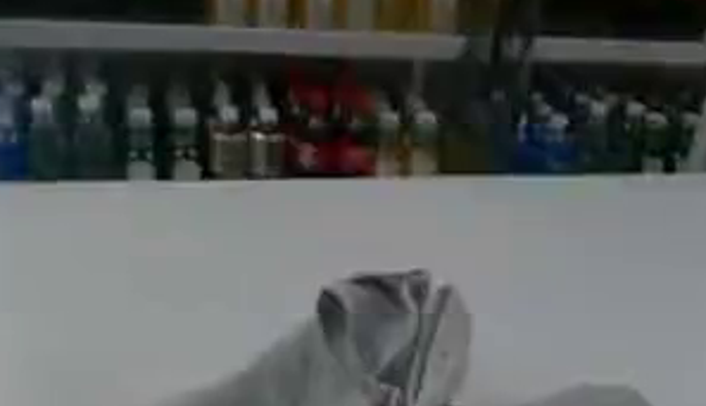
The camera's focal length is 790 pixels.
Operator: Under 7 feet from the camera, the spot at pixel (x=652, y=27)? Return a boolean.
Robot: true
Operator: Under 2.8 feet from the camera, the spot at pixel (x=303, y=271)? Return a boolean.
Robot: true
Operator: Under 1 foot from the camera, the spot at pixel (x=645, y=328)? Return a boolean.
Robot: false
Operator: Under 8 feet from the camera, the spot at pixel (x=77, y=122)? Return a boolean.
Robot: true
